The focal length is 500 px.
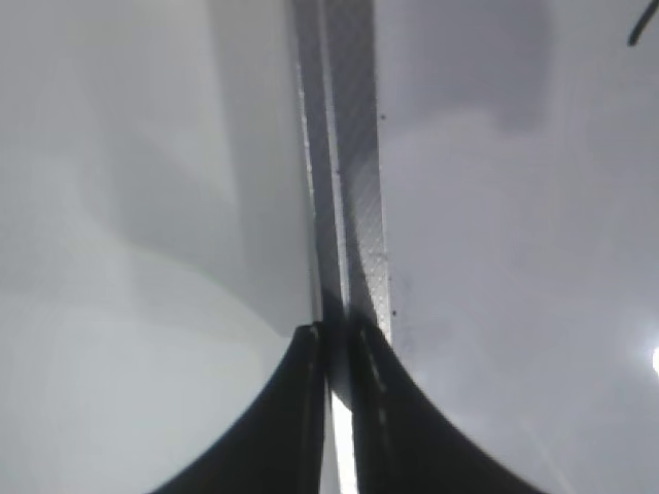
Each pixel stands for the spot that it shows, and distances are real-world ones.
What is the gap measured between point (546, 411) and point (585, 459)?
0.018 m

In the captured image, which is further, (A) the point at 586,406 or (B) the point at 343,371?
(A) the point at 586,406

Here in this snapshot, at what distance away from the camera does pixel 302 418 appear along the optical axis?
80 mm

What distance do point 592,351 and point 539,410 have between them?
0.022 metres

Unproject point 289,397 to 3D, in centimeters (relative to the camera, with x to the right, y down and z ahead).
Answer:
(-0.7, 2.8, 8.5)

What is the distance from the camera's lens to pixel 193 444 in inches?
5.83

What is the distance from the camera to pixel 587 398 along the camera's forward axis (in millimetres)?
141

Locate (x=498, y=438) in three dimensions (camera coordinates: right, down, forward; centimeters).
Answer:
(4.6, 5.7, 14.1)

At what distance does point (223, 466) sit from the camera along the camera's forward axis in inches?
2.62

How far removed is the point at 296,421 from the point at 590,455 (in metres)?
0.104

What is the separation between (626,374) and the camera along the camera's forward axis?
0.456ft

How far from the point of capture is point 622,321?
0.439ft

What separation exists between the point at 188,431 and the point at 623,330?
0.403ft

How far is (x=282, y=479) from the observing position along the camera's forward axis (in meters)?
0.064

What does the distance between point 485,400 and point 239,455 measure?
8.7 cm

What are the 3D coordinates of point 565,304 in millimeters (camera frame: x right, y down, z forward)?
(61, 19, 132)

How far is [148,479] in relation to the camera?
0.151 meters

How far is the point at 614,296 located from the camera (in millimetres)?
132

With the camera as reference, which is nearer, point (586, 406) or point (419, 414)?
point (419, 414)
